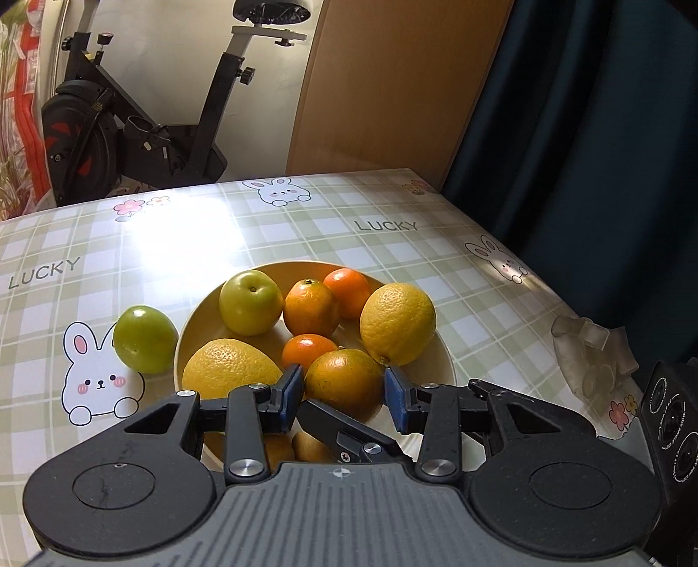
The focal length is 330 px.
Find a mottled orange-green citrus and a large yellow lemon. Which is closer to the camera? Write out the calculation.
Mottled orange-green citrus: pixel (345, 384), depth ≈ 14.2 cm
Large yellow lemon: pixel (398, 323), depth ≈ 21.3 cm
Depths: 14.2 < 21.3
Closer: mottled orange-green citrus
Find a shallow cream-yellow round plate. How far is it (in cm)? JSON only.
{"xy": [441, 371], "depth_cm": 22.8}
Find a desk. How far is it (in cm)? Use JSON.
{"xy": [458, 271], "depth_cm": 36.6}
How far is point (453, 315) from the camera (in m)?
0.309
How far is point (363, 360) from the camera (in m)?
0.151
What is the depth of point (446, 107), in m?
0.496
